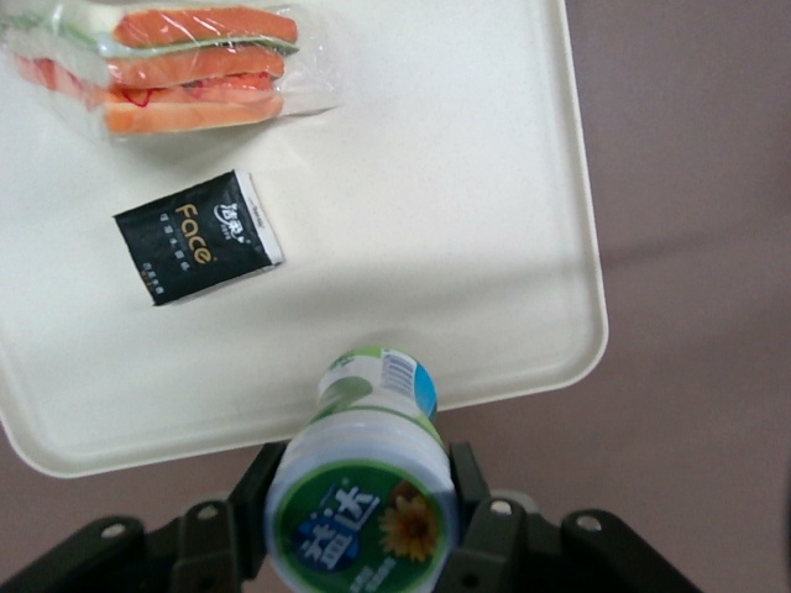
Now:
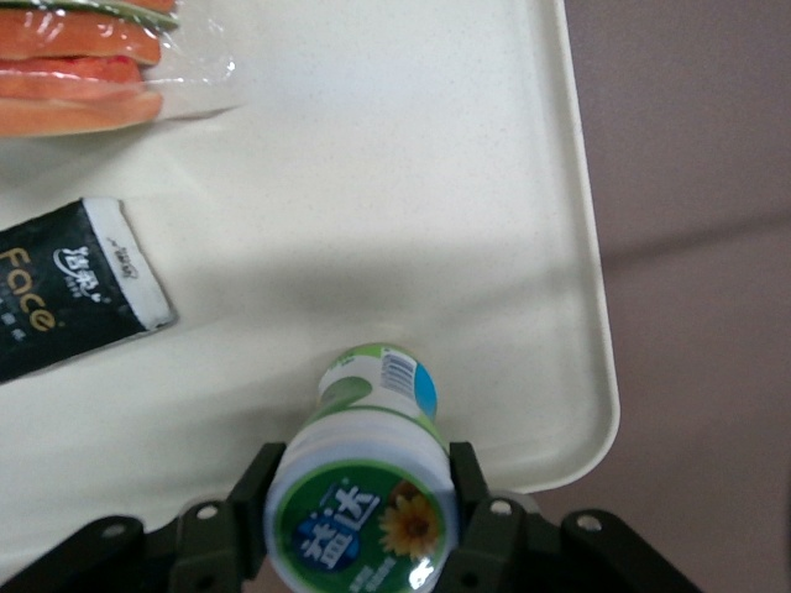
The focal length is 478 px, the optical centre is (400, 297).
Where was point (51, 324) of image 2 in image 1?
[208, 258]
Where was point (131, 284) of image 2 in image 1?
[262, 231]
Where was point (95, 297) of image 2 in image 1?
[240, 239]
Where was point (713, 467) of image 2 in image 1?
[680, 379]
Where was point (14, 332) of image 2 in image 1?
[182, 264]
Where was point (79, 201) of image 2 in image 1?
[232, 172]
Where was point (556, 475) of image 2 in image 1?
[562, 381]
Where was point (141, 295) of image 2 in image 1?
[267, 240]
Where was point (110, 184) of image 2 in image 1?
[242, 162]
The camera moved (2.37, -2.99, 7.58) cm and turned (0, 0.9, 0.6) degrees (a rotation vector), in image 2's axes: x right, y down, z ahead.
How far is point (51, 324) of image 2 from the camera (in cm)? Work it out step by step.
Same point in image 1: (208, 258)
Lens distortion: small
Corrected for the turn = (208, 258) rotated by (0, -0.9, -0.6) degrees = (199, 260)
Disparity in x = 199 - 51 = 148 px
Pixels from centre = 199 - 400 = -201 px
Depth = (focal length * move right - pixels from centre * move ahead) / disparity = (478 * 2.37 - (-201) * 7.58) / 148 = (1132.86 - (-1523.58)) / 148 = 2656.44 / 148 = 17.9 cm
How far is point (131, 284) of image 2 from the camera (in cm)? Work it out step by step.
Same point in image 1: (262, 231)
Lens distortion: small
Corrected for the turn = (262, 231) rotated by (0, -0.9, -0.6) degrees = (253, 232)
Disparity in x = 253 - 131 = 122 px
Pixels from centre = 253 - 400 = -147 px
Depth = (focal length * move right - pixels from centre * move ahead) / disparity = (478 * 2.37 - (-147) * 7.58) / 122 = (1132.86 - (-1114.26)) / 122 = 2247.12 / 122 = 18.4 cm
